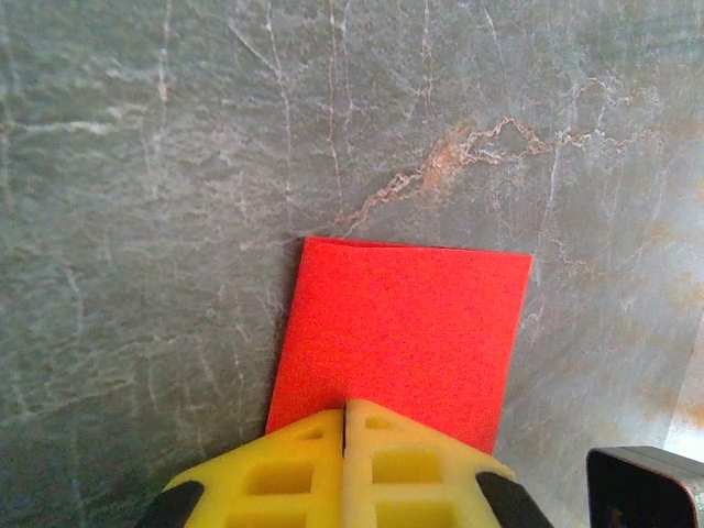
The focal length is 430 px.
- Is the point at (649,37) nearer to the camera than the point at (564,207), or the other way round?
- The point at (564,207).
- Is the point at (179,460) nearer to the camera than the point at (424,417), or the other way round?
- The point at (179,460).
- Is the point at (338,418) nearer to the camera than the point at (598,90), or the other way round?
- The point at (338,418).
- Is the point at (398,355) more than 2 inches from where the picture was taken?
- Yes.
